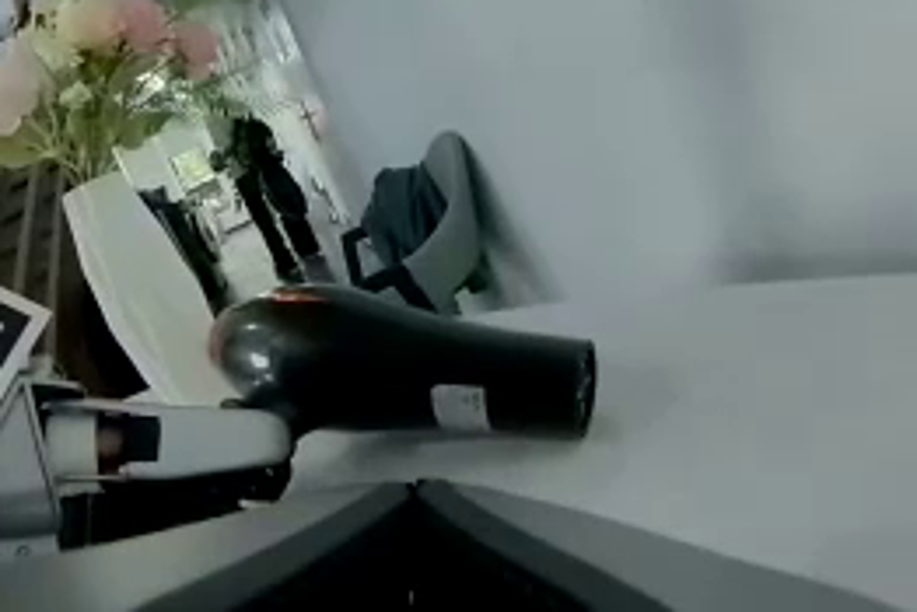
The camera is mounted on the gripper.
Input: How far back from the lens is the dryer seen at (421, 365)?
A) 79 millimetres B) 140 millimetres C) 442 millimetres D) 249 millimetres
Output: D)
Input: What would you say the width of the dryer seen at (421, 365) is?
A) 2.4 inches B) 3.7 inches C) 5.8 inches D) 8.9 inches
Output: A)
